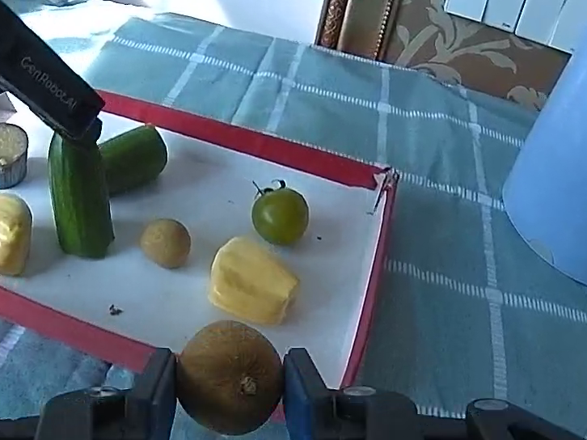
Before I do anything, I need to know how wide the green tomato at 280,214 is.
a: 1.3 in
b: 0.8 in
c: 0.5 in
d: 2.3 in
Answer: a
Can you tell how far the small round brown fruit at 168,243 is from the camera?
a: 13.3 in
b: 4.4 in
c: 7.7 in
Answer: a
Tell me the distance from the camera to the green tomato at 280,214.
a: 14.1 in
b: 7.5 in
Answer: a
